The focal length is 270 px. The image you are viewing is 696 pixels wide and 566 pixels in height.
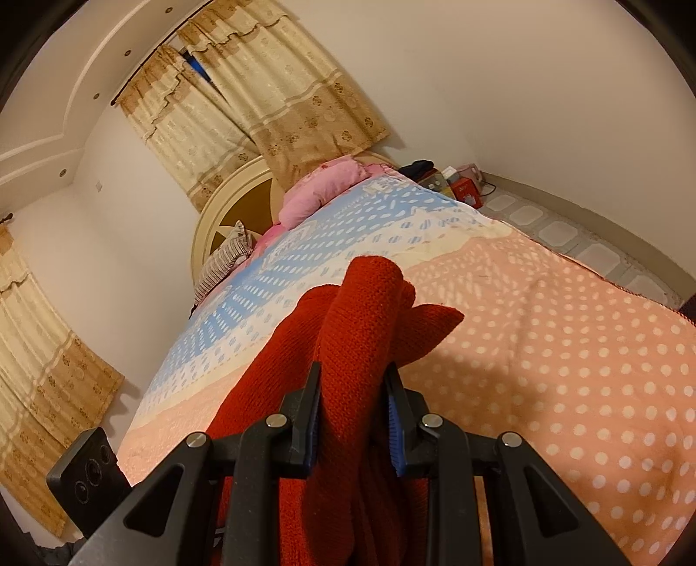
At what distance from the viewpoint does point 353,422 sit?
0.298ft

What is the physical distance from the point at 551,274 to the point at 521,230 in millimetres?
1267

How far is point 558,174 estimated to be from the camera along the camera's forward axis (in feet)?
3.069

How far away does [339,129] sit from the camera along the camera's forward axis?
5.075 ft

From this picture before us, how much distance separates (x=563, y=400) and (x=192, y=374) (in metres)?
0.895

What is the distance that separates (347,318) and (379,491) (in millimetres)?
77

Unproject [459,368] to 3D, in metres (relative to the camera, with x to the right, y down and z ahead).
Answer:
(0.109, 0.067, 0.248)

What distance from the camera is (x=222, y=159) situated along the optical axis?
164.3 cm

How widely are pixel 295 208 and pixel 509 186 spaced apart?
1.416 m

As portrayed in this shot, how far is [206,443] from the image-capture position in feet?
0.212

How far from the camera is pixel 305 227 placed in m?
1.250

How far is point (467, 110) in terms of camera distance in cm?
127.9

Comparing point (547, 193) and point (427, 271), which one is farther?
point (547, 193)

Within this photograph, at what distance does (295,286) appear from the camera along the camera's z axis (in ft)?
2.280

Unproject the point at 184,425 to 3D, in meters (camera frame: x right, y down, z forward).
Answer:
(-0.407, 0.305, 0.521)

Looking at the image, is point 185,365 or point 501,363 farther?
point 185,365

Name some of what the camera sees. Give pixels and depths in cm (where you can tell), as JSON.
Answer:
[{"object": "pink dotted quilt", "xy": [566, 348], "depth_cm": 18.2}, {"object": "round headboard", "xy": [235, 213], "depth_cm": 184.0}, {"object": "striped pillow", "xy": [222, 266], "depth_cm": 175.0}, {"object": "blue dotted band", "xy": [348, 235]}]

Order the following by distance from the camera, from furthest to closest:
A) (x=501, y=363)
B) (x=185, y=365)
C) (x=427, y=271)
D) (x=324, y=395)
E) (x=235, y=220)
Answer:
(x=235, y=220) > (x=185, y=365) > (x=427, y=271) > (x=501, y=363) > (x=324, y=395)
